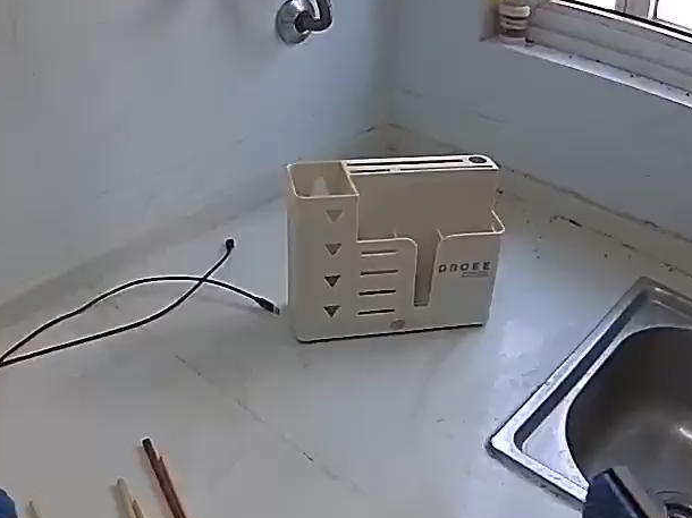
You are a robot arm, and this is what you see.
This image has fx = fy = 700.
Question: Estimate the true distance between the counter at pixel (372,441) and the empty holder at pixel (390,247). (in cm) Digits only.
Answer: 18.3

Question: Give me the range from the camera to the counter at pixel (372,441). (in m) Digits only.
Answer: 0.607

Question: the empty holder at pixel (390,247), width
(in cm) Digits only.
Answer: 21.4

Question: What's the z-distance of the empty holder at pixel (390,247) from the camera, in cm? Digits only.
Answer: 65.9

